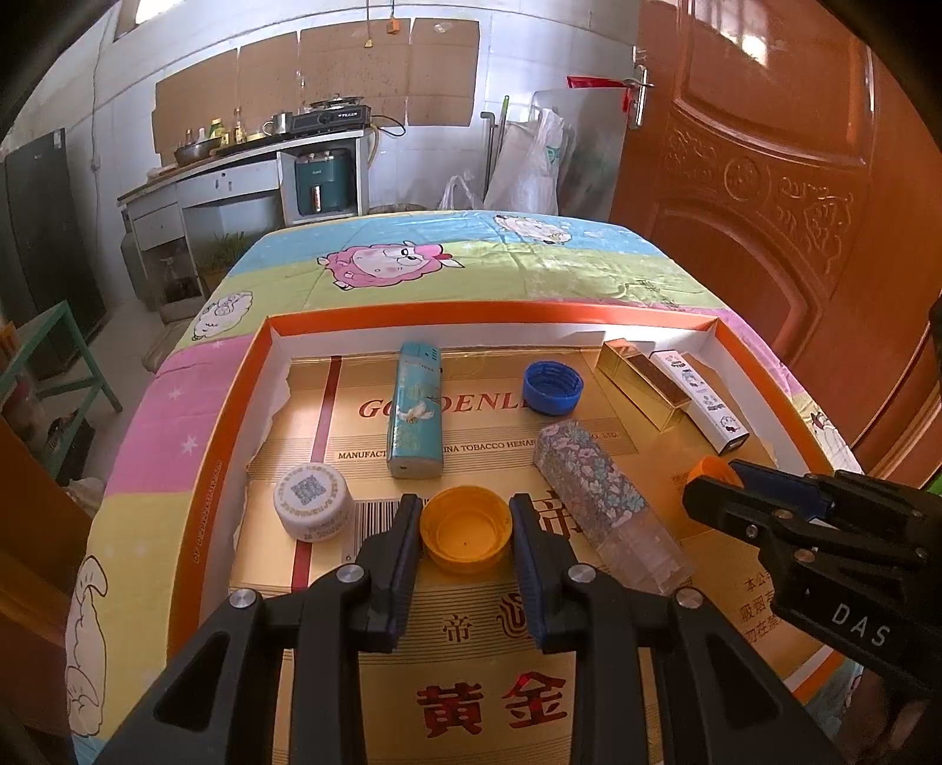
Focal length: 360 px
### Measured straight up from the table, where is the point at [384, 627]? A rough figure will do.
42 millimeters.

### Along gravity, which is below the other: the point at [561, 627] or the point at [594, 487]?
The point at [594, 487].

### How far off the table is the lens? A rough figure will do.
124 millimeters.

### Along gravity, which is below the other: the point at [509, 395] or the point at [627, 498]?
The point at [509, 395].

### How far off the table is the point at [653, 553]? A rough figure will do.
20 millimeters.

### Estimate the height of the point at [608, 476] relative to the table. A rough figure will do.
22 millimeters.

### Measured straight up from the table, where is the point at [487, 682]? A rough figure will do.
0 millimeters.

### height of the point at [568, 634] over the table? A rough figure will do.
45 millimeters.

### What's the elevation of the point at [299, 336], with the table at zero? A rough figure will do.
17 millimeters.

